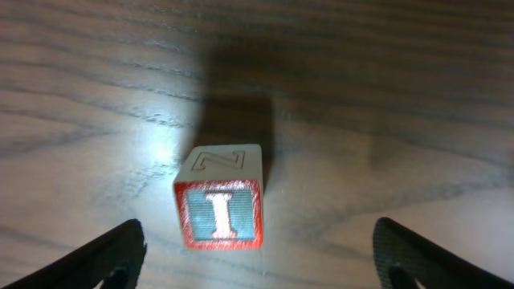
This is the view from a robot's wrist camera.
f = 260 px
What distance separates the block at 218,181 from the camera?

9 centimetres

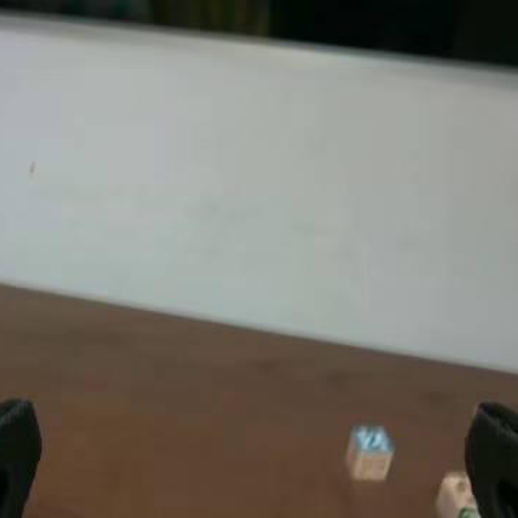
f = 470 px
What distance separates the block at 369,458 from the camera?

40 centimetres

